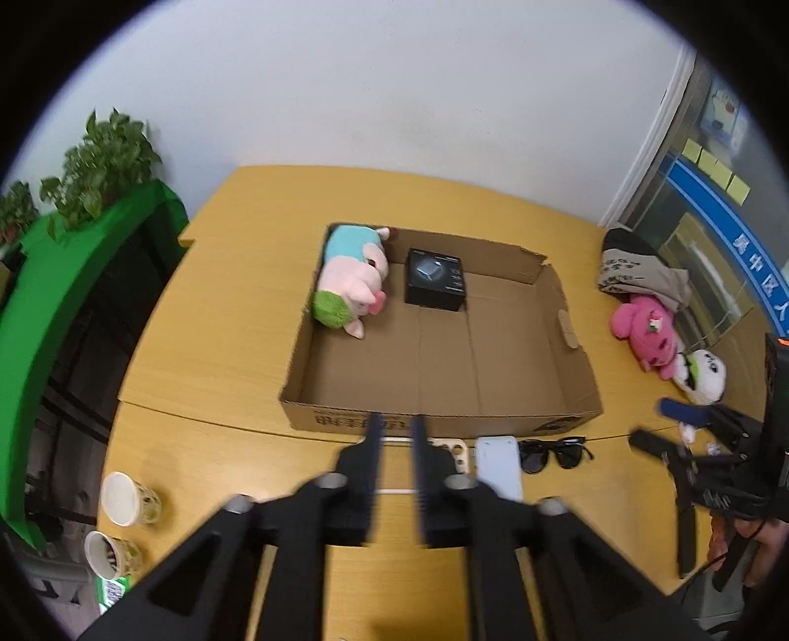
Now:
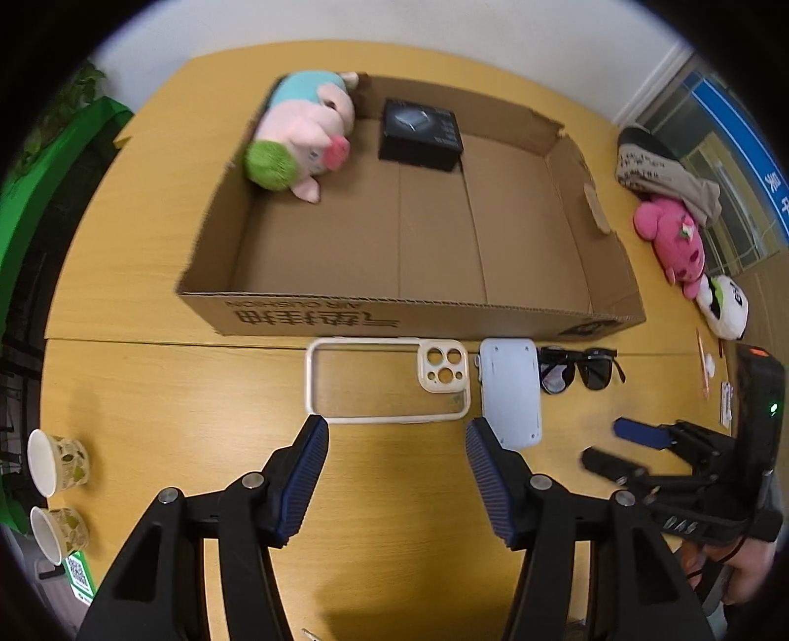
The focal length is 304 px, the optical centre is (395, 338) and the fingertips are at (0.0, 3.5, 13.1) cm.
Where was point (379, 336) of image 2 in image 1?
[407, 436]
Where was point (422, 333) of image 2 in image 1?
[436, 435]
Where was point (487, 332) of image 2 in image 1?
[480, 433]
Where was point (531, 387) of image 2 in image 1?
[513, 469]
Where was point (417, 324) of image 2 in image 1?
[433, 429]
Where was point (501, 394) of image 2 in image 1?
[491, 474]
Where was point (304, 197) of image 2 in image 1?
[352, 334]
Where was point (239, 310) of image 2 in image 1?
[320, 416]
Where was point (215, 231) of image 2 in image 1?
[297, 359]
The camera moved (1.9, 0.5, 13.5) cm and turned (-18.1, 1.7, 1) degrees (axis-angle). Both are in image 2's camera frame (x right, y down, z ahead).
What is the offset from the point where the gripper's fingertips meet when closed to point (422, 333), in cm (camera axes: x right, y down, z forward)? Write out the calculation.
Match in image 1: (436, 435)
Lens distortion: small
With the camera's turn undone = (436, 435) rotated by (18.1, -1.7, -1) degrees = (426, 335)
Disparity in x = 426 − 422 = 4 px, too small to triangulate
Depth ≈ 26.2 cm
Right of the camera = (x − centre x) × depth / focal length = (422 − 395) × 26.2 / 304 = 2.3 cm
Down from the camera = (y − centre y) × depth / focal length = (333 − 338) × 26.2 / 304 = -0.4 cm
Offset = (right, down, depth) − fingertips = (2.3, -0.4, 26.2) − (0.0, 3.5, 13.1) = (2.3, -3.9, 13.1) cm
Is that point where the fingertips would close? no
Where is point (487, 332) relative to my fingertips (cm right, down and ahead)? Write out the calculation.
Match in image 1: (480, 433)
Lens distortion: too large to triangulate
Depth ≈ 26.6 cm
Right of the camera ≈ 8.3 cm
Down from the camera ≈ -0.5 cm
Offset = (right, down, depth) − fingertips = (8.3, -0.5, 26.6) − (0.0, 3.5, 13.1) = (8.3, -4.0, 13.5) cm
Is that point where the fingertips would close? no
